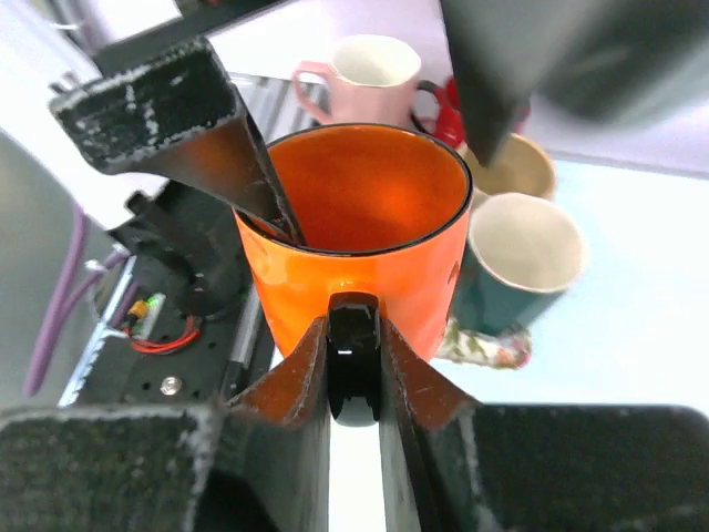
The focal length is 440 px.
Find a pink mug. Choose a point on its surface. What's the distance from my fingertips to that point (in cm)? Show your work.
Where the fingertips would meet: pixel (356, 317), depth: about 14.9 cm
Pink mug: pixel (370, 74), depth: about 43.1 cm
Ahead = object depth - fingertip depth = 43.1 - 14.9 = 28.2 cm
Right of the fingertips: about 1.2 cm
Down from the fingertips: about -21.0 cm
Straight-line distance = sqrt(ahead^2 + right^2 + down^2) = sqrt(28.2^2 + 1.2^2 + (-21.0)^2) = 35.2 cm
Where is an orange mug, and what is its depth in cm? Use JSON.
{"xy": [380, 194], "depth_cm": 20.6}
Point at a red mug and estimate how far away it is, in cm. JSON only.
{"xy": [449, 130], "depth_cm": 42.3}
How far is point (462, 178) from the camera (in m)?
0.161
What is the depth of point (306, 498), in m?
0.068
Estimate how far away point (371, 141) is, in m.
0.192
